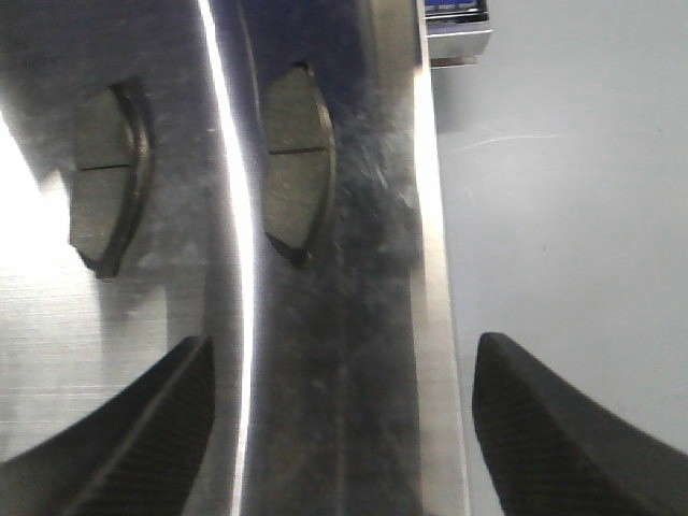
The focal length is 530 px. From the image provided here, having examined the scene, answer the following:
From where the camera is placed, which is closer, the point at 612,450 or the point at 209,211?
the point at 612,450

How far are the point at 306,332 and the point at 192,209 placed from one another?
0.09 metres

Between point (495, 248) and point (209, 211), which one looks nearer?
point (209, 211)

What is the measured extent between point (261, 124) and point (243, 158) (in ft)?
0.07

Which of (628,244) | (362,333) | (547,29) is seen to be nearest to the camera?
(362,333)

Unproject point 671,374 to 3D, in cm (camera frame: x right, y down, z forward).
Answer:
(55.4, 22.4, 91.4)

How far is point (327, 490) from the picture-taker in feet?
0.84

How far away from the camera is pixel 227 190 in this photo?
293mm

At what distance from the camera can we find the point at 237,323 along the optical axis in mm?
278

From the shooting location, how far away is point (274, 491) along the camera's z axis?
0.853 feet

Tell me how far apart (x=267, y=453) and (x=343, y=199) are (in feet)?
0.43

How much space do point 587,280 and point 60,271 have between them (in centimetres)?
83.6

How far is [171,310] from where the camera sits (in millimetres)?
286

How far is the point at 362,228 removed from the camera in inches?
10.84

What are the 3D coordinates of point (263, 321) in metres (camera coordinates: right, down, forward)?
(-0.041, 0.041, 0.276)

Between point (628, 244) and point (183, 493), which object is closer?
point (183, 493)

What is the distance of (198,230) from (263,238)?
0.04m

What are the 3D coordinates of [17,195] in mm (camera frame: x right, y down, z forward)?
(-191, -28, 315)

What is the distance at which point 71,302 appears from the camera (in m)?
0.30

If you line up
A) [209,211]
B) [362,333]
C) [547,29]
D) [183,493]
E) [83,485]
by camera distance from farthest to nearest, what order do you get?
1. [547,29]
2. [209,211]
3. [362,333]
4. [183,493]
5. [83,485]

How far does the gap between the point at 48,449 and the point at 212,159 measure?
0.24 metres

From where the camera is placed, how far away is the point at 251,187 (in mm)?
291

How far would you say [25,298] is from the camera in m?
0.30
